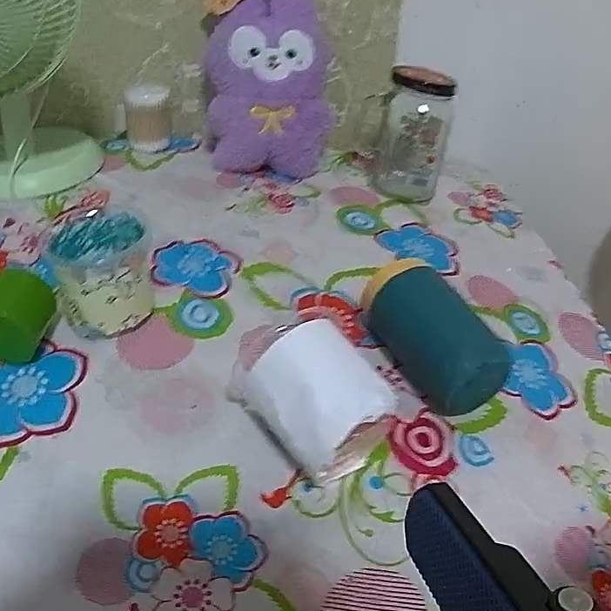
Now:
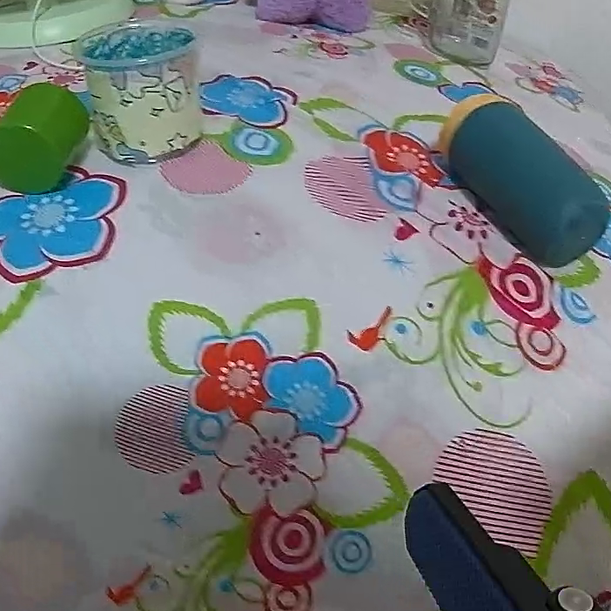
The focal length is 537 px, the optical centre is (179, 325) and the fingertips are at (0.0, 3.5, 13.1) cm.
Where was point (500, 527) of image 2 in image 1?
out of view
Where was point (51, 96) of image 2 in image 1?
[24, 280]
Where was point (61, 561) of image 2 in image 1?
out of view
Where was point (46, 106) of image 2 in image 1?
[19, 290]
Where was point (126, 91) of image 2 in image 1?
[85, 284]
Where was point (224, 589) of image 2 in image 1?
out of view
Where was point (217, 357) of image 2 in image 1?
[154, 516]
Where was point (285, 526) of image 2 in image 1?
out of view
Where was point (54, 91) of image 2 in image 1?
[26, 273]
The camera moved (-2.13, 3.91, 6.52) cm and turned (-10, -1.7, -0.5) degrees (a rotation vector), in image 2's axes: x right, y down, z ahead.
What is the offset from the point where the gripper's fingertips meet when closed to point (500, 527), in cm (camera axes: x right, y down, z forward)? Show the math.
Match in image 1: out of view, so can't triangulate
Depth by eye ≈ 16.8 cm
Right of the camera ≈ 12.3 cm
Down from the camera ≈ 7.7 cm
Offset = (right, down, depth) - fingertips = (12.3, 7.7, 16.8) - (0.0, 3.5, 13.1) = (12.3, 4.2, 3.7) cm
Between the fingers? no
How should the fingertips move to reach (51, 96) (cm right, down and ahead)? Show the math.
Match in image 1: (24, 280)
Lens distortion: too large to triangulate
Depth by eye ≈ 27.9 cm
Right of the camera ≈ -7.3 cm
Down from the camera ≈ -13.1 cm
Offset = (right, down, depth) - fingertips = (-7.3, -13.1, 27.9) - (0.0, 3.5, 13.1) = (-7.3, -16.6, 14.8) cm
Between the fingers? no
